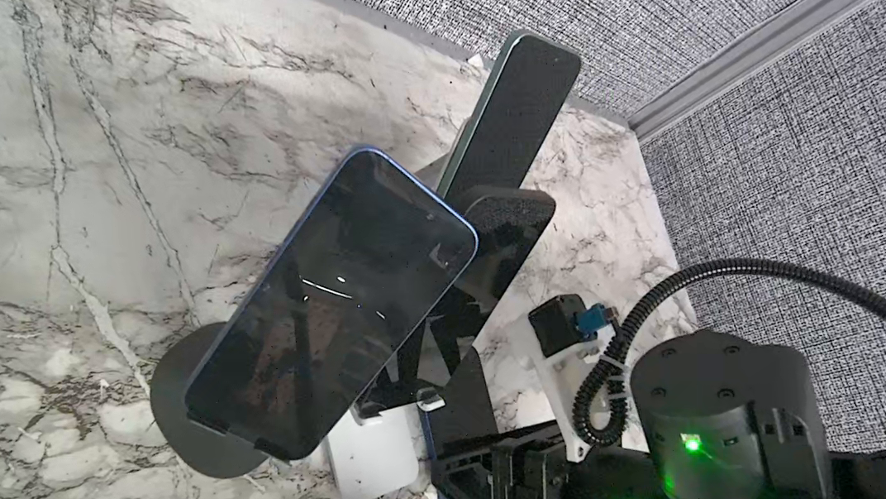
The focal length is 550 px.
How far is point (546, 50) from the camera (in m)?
0.344
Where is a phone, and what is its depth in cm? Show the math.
Location: (376, 251)
Edges: (235, 434), (424, 187)
Size in the image = √((424 - 235)² + (434 - 187)²) = 311 px
Actual size ≈ 14.4 cm
Distance = focal length × actual size / size in the image = 550 × 14.4 / 311 = 25.5 cm
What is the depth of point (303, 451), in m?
0.285
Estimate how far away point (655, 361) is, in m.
0.266
